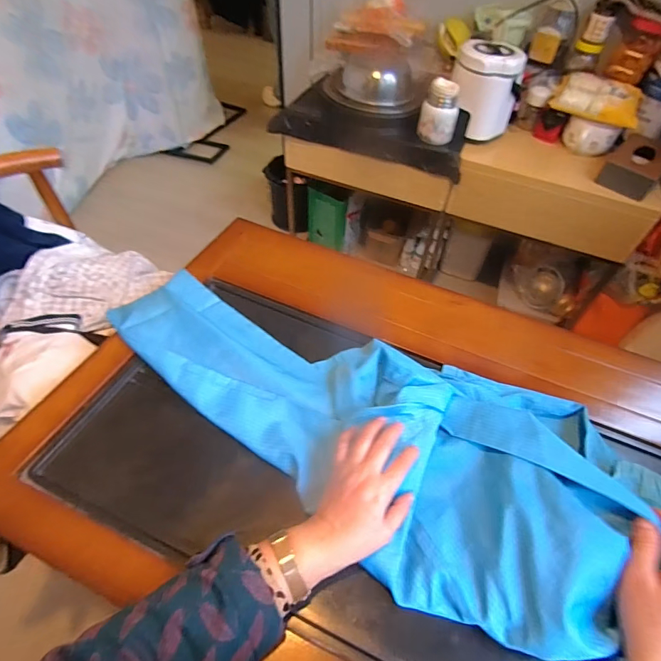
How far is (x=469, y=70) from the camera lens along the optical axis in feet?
2.799

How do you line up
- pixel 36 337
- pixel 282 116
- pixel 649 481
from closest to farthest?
pixel 649 481 → pixel 36 337 → pixel 282 116

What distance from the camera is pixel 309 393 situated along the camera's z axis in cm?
51.6

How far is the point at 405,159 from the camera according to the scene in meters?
1.018

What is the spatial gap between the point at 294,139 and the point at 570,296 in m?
0.899

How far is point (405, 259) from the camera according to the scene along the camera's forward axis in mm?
1373

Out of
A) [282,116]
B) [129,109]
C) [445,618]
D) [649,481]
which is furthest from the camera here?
[129,109]

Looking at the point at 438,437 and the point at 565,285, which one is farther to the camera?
the point at 565,285

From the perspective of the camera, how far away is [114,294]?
0.714 metres

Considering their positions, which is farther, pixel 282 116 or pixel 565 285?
pixel 565 285

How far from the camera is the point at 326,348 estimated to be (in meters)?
0.572

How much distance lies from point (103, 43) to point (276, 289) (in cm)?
122.8

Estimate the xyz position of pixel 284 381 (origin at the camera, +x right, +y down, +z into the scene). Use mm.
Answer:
(-58, 66, 526)

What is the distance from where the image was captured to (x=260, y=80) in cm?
183.7

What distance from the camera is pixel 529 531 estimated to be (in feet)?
1.225

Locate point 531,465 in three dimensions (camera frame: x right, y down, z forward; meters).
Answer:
(0.211, 0.141, 0.408)

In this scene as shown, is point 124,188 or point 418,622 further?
point 124,188

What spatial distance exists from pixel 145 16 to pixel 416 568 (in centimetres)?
168.7

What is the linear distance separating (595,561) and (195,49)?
1.834m

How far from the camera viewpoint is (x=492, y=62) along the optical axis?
82.5 centimetres

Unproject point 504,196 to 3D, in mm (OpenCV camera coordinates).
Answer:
(449, -345, 990)

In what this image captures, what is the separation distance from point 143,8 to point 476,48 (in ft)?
3.568

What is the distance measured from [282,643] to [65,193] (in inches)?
58.22
